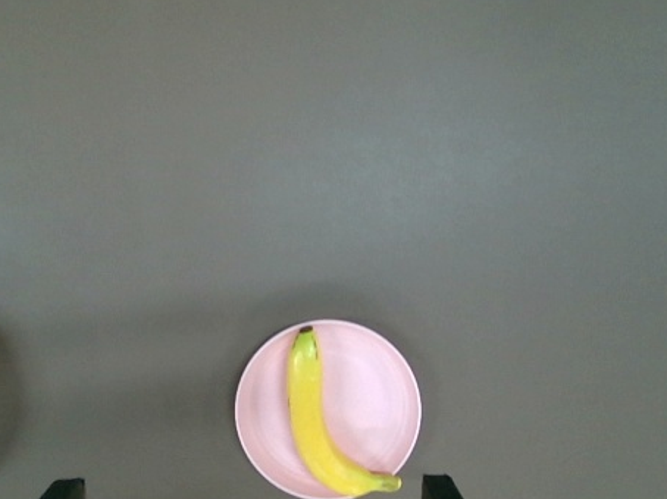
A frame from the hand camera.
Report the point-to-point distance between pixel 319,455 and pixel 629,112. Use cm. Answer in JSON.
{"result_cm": 47.8}
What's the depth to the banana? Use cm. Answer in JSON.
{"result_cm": 58.6}
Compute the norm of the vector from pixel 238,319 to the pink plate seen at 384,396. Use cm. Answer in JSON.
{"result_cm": 17.7}
